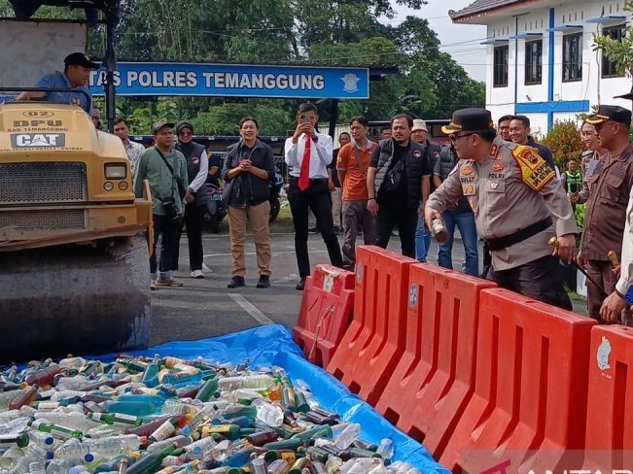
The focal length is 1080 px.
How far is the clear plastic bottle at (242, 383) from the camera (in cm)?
747.3
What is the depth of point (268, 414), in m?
6.543
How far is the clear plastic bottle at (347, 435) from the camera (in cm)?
610.9
